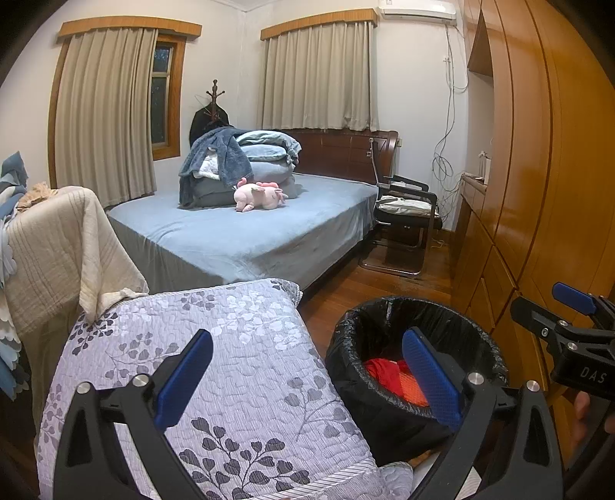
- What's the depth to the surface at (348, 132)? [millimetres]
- 2221 millimetres
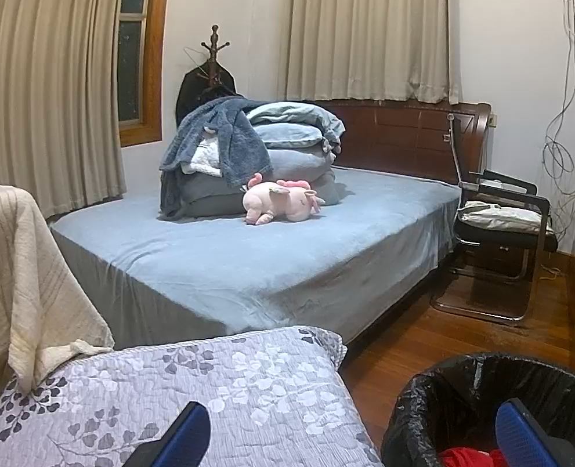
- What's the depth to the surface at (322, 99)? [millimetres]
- 2771 millimetres
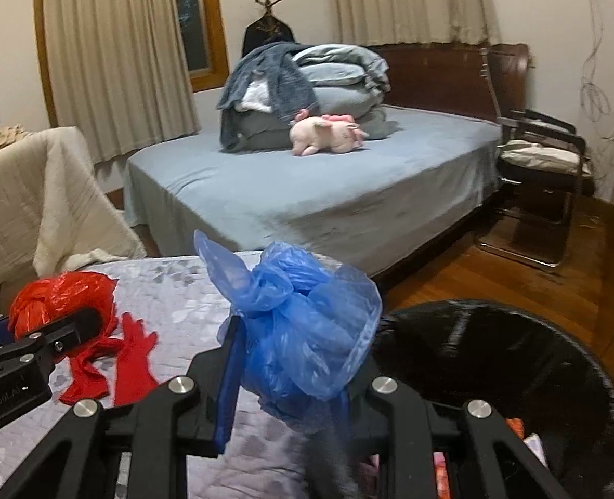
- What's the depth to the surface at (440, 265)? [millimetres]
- 1296 millimetres
